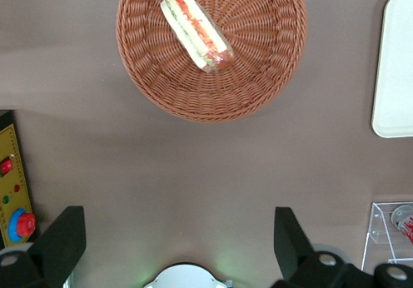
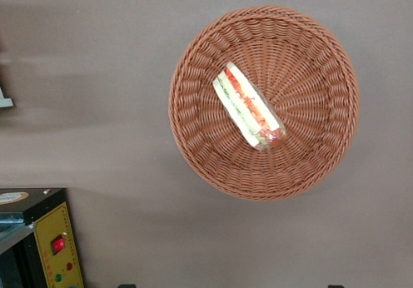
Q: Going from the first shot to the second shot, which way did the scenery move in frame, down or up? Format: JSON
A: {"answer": "down"}
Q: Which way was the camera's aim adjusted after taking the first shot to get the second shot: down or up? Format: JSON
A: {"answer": "up"}
